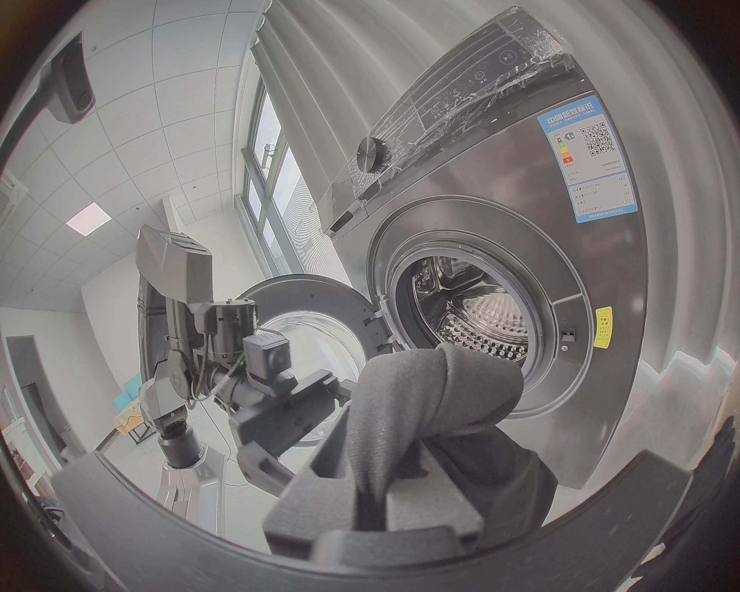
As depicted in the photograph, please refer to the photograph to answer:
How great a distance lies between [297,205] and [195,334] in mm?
2199

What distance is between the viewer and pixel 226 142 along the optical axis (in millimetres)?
1913

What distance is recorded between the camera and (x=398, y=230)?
343 millimetres

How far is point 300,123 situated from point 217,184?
282.2 centimetres

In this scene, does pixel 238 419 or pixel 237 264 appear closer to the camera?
pixel 238 419

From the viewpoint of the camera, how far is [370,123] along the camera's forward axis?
66.5 centimetres

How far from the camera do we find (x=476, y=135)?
165mm

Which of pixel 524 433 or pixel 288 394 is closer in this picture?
pixel 288 394

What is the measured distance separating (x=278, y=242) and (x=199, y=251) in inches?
104.53

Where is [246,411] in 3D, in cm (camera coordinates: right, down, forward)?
(-8.9, 8.3, 11.7)

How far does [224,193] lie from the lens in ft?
9.488

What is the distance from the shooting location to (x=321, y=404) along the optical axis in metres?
0.172

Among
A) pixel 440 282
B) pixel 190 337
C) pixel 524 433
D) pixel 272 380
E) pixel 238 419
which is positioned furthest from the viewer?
pixel 440 282

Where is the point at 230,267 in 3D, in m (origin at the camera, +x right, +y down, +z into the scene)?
(-2.552, -0.523, 3.191)

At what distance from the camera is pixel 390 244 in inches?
14.85

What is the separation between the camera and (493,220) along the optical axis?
8.21 inches

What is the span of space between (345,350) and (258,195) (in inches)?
115.16

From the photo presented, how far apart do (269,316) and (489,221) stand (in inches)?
17.53

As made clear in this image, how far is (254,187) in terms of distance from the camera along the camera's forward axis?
2.394 m

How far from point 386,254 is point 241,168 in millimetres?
3629

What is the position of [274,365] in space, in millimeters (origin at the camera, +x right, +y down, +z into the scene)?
(-76, 55, 144)

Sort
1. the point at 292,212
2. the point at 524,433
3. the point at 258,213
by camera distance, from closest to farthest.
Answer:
1. the point at 524,433
2. the point at 292,212
3. the point at 258,213

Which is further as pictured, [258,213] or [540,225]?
[258,213]
